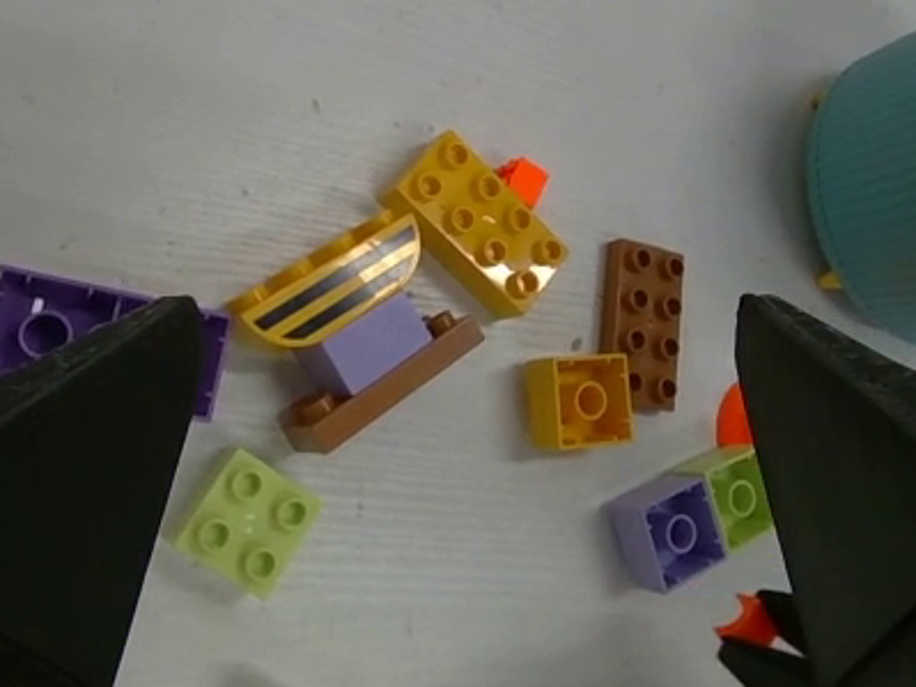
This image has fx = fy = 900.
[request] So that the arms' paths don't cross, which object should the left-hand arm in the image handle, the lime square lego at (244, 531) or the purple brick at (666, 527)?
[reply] the lime square lego
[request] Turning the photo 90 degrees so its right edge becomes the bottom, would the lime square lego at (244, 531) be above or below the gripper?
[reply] above
